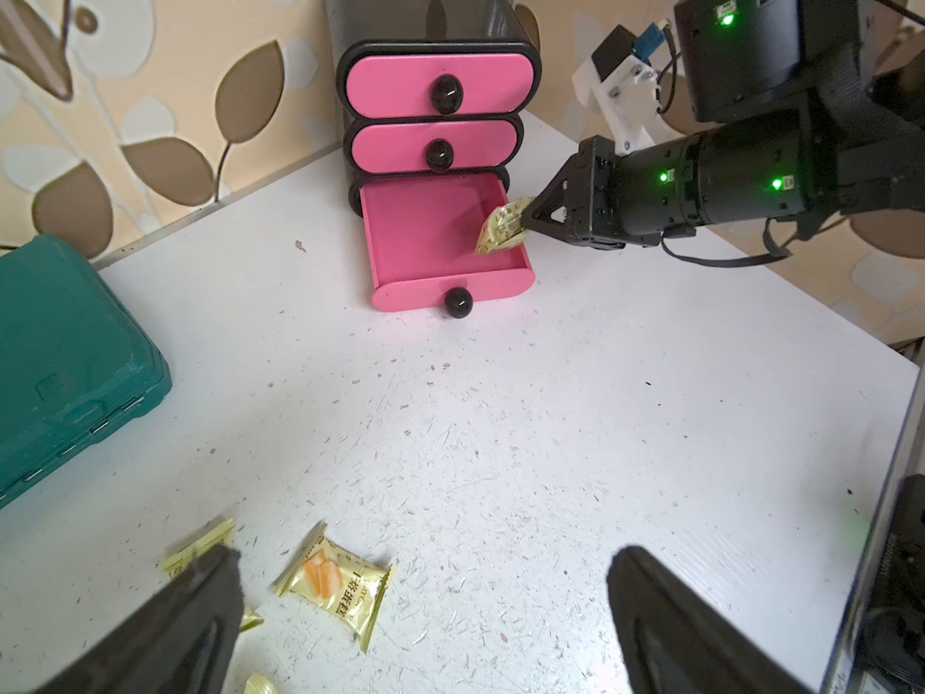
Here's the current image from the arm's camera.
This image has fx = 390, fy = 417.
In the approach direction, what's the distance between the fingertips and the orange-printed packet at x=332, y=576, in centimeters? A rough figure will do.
12 cm

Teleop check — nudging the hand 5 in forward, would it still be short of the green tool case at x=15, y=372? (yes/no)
Yes

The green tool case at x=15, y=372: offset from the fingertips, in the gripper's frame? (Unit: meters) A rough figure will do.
Left by 0.32 m, then down by 0.06 m, then forward by 0.20 m

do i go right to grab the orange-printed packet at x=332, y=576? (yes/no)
No

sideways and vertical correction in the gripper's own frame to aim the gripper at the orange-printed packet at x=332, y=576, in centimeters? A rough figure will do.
Left by 7 cm, then down by 18 cm

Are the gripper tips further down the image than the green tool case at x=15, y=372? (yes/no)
Yes

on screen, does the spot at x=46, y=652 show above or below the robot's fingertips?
Below

